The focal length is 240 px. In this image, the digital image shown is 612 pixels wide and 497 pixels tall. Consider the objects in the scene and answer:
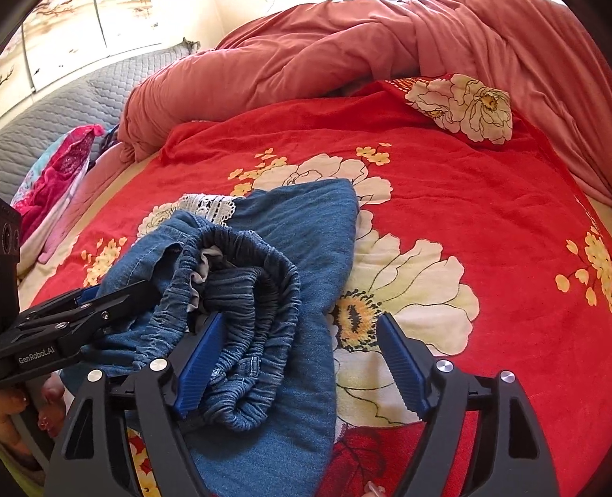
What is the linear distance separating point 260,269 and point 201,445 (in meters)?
0.094

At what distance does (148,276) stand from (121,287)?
24 mm

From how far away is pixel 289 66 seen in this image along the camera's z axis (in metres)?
0.361

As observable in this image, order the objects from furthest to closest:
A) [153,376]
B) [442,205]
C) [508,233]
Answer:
[442,205]
[508,233]
[153,376]

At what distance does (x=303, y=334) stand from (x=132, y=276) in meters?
0.112

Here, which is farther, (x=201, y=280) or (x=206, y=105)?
(x=206, y=105)

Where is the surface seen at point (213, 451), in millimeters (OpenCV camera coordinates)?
(-42, 92, 76)

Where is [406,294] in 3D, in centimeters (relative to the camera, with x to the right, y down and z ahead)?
(6.2, 2.8, 14.0)

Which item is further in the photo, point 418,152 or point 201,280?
point 418,152

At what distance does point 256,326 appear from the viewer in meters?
0.106

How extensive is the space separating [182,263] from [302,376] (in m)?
0.076

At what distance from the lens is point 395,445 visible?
0.254ft

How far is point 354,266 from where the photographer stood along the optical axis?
0.164 meters

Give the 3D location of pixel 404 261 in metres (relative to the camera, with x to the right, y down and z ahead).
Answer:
(0.068, 0.009, 0.158)

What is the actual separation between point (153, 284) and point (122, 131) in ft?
2.797

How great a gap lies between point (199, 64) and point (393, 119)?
44.7cm

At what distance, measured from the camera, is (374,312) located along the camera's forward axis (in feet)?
0.445

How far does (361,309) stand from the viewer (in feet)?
0.456

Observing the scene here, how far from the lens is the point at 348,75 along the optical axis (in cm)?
33.8

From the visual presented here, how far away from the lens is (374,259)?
16.5 centimetres

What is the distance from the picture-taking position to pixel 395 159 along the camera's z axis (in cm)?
25.4

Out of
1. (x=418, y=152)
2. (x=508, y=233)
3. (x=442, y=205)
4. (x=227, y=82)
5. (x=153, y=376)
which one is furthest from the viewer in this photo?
(x=227, y=82)

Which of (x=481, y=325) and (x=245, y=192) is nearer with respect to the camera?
(x=481, y=325)
